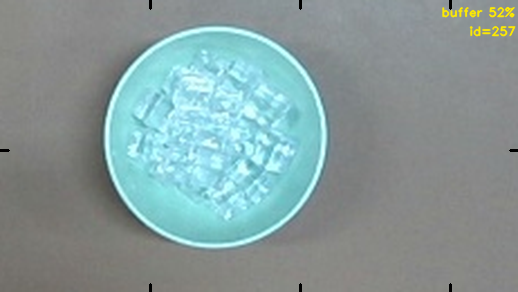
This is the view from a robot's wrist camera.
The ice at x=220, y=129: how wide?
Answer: around 0.096 m
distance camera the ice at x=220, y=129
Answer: around 0.555 m
